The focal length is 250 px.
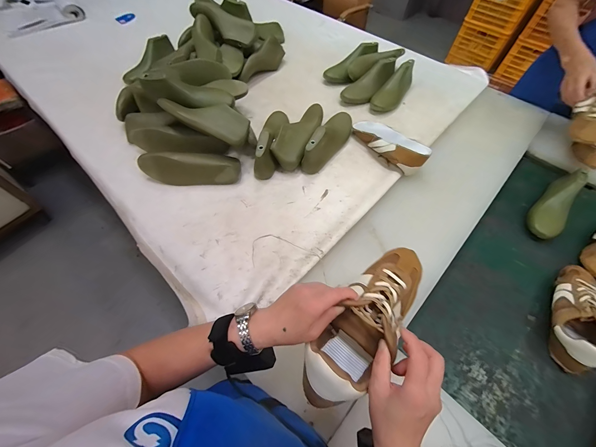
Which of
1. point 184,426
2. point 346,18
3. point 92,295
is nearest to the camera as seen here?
point 184,426

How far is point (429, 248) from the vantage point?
2.135 feet

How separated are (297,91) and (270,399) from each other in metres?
0.981

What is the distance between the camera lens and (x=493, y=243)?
27.55 inches

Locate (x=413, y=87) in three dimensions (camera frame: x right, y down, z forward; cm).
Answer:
(46.5, -54.8, 101.9)

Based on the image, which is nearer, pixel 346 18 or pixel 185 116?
pixel 185 116

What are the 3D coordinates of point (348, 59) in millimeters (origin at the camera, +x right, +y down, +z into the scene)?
(201, -656, 1013)

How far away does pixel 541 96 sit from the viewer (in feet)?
3.185

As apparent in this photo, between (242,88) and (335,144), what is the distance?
38.3 cm

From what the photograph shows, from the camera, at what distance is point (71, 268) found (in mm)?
1360

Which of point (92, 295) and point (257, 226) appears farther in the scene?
point (92, 295)

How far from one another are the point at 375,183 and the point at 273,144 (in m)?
0.318

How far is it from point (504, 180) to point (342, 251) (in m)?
0.555

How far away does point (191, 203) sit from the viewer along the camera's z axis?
702mm

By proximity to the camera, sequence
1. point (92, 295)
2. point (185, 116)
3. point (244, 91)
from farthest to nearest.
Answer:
point (92, 295)
point (244, 91)
point (185, 116)

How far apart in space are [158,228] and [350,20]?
6.465 feet

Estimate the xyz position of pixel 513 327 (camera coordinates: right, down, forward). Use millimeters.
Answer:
(502, 242, 592)

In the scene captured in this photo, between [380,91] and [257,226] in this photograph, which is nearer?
[257,226]

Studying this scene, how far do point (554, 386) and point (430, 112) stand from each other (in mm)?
848

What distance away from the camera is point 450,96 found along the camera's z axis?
98.9 centimetres

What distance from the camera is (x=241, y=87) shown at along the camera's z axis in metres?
0.872

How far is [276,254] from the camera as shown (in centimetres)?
62.5

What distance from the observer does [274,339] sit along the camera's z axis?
0.315 m
